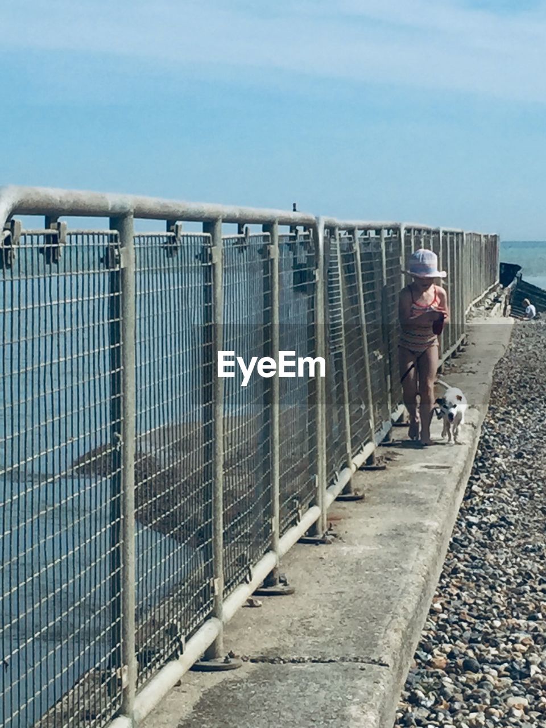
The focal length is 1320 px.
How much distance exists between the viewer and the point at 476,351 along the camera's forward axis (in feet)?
74.2

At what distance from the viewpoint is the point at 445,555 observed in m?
9.04

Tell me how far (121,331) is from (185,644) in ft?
5.28

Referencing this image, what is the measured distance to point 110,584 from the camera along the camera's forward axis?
14.1ft

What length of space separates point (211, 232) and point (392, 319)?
22.9 feet

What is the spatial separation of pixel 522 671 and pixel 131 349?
3.51 m

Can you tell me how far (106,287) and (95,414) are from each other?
1.29 ft

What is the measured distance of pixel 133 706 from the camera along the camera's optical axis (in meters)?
4.46

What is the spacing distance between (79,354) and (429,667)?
375 centimetres

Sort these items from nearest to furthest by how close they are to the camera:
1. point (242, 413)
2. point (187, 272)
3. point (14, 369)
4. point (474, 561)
point (14, 369)
point (187, 272)
point (242, 413)
point (474, 561)

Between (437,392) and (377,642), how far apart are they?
1001cm

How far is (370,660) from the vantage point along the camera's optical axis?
5.71m

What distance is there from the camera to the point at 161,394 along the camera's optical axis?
468 centimetres

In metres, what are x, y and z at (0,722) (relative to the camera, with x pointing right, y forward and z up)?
(-0.74, 3.60, -0.97)

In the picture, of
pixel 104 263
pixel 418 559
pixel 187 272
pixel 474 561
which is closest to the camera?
pixel 104 263

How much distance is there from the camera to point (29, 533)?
3.48m

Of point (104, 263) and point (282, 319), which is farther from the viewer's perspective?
point (282, 319)

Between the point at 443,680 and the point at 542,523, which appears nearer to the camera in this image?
the point at 443,680

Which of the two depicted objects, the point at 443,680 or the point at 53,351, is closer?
the point at 53,351

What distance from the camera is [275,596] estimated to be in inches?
265

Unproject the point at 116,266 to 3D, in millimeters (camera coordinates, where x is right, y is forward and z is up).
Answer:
(-487, 4117, 303)

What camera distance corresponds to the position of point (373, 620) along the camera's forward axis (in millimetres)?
6285

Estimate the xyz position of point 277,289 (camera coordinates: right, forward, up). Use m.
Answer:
(0.02, 6.52, 0.37)
